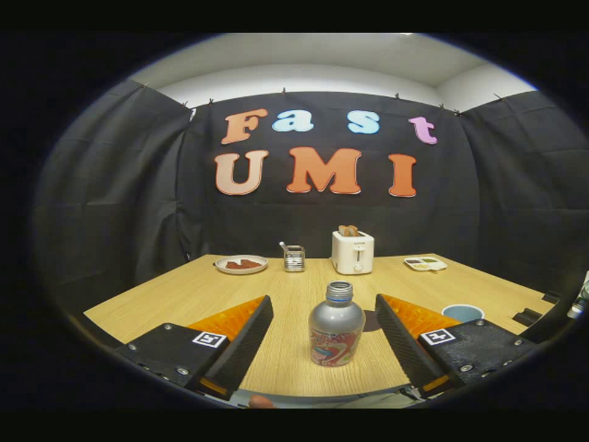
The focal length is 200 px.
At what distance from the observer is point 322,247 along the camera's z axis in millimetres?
986

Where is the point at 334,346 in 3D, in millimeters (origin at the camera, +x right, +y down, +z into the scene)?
(48, 192, 214)

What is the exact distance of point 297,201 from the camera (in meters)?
0.990

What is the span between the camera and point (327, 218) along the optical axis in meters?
0.969

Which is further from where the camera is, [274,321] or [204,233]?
[204,233]

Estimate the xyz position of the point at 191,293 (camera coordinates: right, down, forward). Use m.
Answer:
(-0.305, 0.233, 0.495)

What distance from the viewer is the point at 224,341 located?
7.4cm

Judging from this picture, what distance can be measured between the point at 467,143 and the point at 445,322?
1329 mm

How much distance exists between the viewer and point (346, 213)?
0.949 m

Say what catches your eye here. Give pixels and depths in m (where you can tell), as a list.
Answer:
- round white plate (242, 264)
- plain white ceiling (311, 55)
- white two-slot toaster (353, 253): 0.625 m
- small metal rack (294, 258): 0.707 m

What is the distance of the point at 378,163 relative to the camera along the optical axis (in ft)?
2.941

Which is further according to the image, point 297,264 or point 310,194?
point 310,194

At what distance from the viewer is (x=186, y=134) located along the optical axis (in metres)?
1.038

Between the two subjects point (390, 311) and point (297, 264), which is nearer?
point (390, 311)

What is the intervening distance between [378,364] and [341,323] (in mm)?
148

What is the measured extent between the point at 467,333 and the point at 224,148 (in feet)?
3.970

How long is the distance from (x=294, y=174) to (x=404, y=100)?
844 millimetres

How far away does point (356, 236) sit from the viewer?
2.286 ft
